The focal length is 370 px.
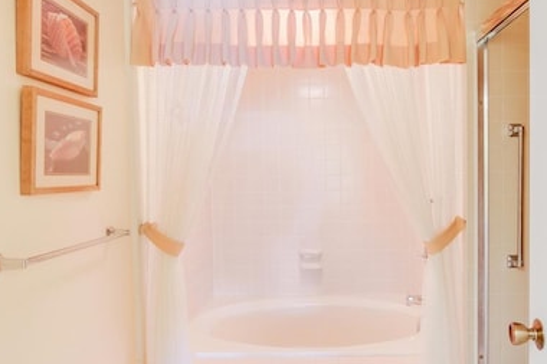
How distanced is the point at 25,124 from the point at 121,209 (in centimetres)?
66

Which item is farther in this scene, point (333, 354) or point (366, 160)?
point (366, 160)

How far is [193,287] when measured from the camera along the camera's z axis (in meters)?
2.58

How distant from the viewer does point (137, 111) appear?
6.12 feet

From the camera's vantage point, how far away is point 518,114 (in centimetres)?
160

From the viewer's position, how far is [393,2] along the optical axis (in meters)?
1.67

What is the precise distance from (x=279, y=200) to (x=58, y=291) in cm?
163

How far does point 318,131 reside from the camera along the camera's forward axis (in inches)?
108

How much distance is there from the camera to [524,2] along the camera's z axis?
1.25m

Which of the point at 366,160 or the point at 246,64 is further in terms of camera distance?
the point at 366,160

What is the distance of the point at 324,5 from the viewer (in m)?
1.72

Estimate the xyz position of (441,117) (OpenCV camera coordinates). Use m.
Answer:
(0.79, -0.30, 1.63)

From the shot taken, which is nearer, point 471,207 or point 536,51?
point 536,51

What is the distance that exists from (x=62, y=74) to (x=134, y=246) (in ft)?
2.84

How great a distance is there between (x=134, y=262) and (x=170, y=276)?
0.71 feet

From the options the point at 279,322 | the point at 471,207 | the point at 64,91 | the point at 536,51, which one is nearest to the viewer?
the point at 536,51

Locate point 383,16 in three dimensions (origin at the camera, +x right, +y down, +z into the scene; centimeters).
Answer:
(53, -78, 168)

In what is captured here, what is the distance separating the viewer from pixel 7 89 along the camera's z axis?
3.92 feet

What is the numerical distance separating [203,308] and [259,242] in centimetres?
59

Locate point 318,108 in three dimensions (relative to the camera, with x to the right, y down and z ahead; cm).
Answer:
(36, -55, 274)

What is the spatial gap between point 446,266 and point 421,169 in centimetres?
47

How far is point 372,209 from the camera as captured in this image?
2698 mm

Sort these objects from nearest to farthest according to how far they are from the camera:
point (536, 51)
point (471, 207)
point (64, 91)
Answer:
point (536, 51)
point (64, 91)
point (471, 207)
